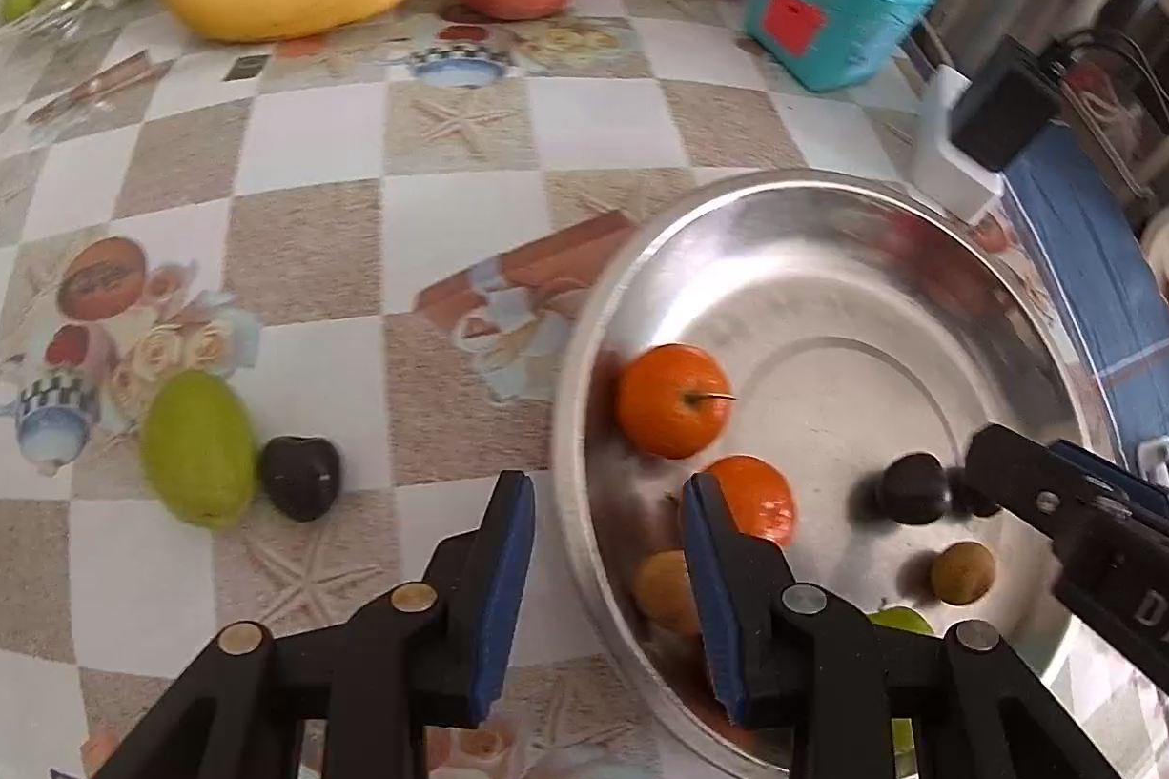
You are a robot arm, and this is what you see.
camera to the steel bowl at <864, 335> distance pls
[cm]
23.5 cm
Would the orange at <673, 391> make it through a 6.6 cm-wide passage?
yes
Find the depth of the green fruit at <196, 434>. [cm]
13.8 cm
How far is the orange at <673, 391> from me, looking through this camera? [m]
0.175 m
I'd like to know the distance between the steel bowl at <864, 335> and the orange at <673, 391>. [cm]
11.1 cm
